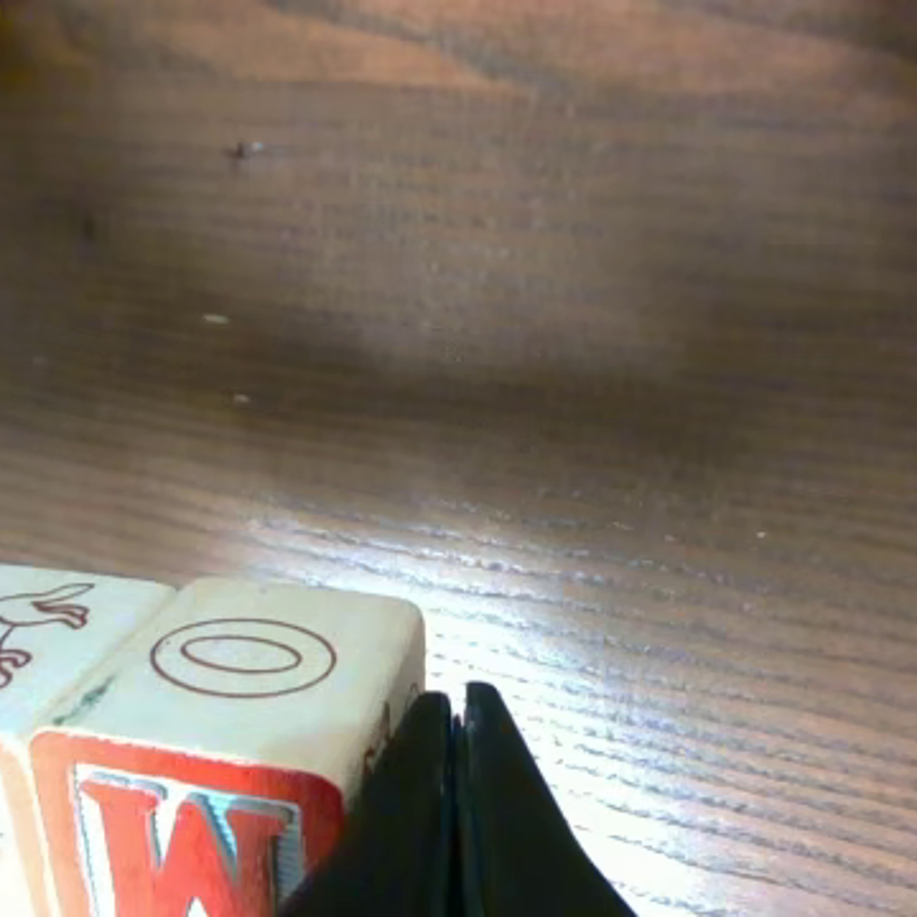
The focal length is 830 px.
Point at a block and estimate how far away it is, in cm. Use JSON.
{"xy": [205, 755], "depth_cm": 7.4}
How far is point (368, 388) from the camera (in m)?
0.168
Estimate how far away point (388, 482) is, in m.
0.167
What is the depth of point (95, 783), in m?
0.076
